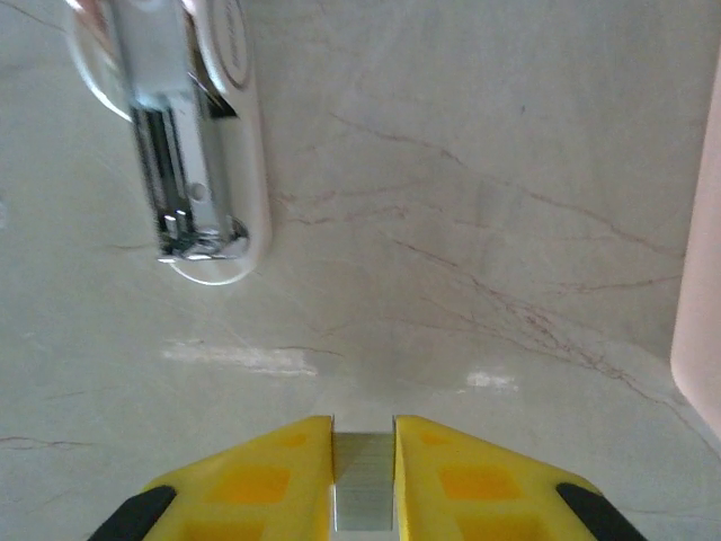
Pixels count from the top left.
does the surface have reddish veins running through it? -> yes, thin reddish-brown veins run across it.
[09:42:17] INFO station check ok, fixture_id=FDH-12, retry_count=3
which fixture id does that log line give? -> the fixture id in the log is FDH-12.
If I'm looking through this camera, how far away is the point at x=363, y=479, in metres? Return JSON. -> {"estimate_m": 0.094}
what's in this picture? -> a pale veined surface seen from above, with a white and metal stapler at the upper left, part of a pink object at the right edge and yellow gripper fingers at the bottom.
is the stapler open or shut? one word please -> open
